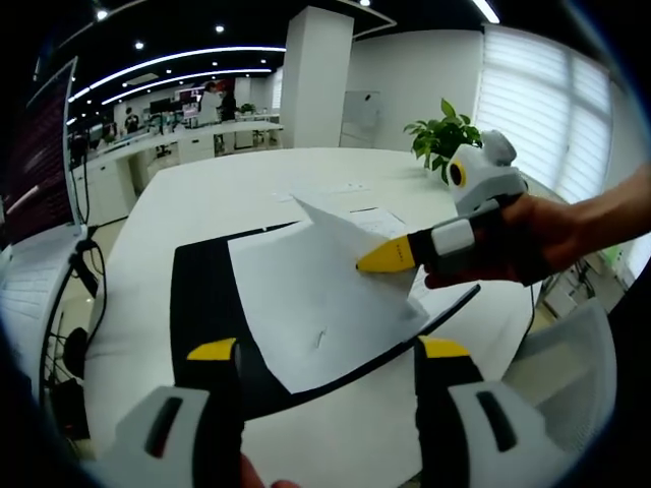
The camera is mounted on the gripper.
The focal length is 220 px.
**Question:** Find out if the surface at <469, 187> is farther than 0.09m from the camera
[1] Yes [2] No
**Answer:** 1

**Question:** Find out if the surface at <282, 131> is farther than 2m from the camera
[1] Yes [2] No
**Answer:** 1

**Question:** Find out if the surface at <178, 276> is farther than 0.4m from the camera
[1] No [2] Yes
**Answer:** 1

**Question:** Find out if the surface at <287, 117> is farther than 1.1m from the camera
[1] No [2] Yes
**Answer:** 2

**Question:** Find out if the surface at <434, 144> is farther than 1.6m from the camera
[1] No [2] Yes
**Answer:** 1

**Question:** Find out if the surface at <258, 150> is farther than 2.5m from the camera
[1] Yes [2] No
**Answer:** 1

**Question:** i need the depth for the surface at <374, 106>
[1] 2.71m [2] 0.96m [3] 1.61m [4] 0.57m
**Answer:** 1

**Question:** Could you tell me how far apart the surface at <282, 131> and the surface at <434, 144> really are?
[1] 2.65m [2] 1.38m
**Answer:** 1

